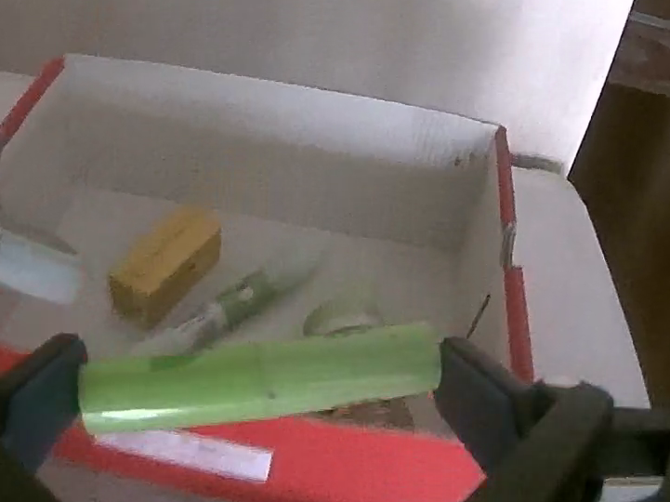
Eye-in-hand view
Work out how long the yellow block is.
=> 8.2 cm
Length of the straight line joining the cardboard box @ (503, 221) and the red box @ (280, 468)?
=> 15.8 cm
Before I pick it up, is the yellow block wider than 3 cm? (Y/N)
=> Y
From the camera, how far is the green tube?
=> 14.2 cm
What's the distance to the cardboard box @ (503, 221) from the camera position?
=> 32.4 cm
